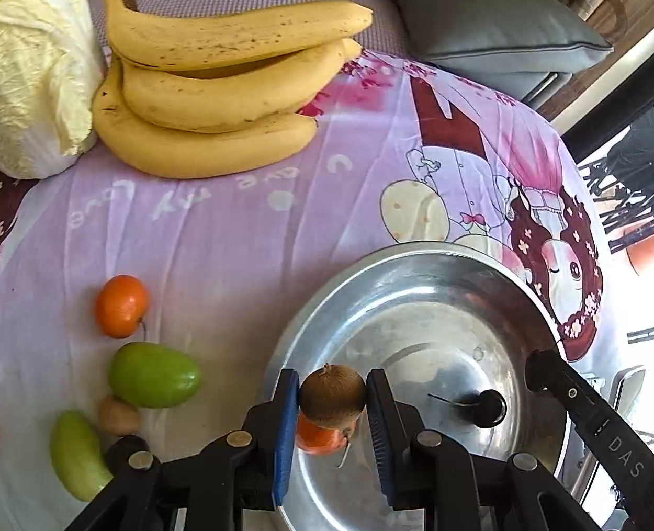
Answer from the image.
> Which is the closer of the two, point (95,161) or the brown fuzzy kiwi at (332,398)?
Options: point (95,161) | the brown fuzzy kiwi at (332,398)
the brown fuzzy kiwi at (332,398)
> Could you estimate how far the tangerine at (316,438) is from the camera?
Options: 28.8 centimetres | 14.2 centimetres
14.2 centimetres
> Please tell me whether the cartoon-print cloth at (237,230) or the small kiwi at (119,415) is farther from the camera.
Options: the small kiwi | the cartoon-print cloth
the cartoon-print cloth
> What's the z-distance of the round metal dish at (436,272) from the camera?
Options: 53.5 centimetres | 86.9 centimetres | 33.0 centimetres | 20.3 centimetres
20.3 centimetres
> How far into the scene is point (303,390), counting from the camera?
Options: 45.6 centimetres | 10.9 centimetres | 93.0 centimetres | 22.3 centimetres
10.9 centimetres
